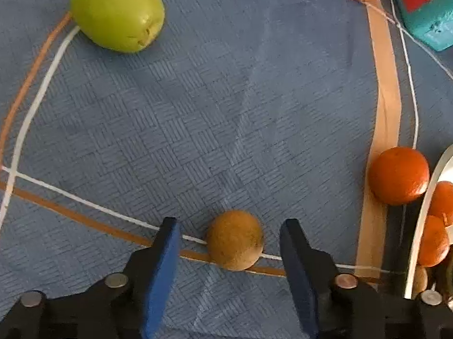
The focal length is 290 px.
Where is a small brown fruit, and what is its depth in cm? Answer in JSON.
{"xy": [234, 240], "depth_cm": 11.5}
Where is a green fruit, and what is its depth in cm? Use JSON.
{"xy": [117, 10], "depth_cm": 11.1}
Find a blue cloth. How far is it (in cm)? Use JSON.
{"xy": [223, 97], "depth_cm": 14.7}
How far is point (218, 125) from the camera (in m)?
0.14
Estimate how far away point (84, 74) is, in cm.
12.5
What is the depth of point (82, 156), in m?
0.12
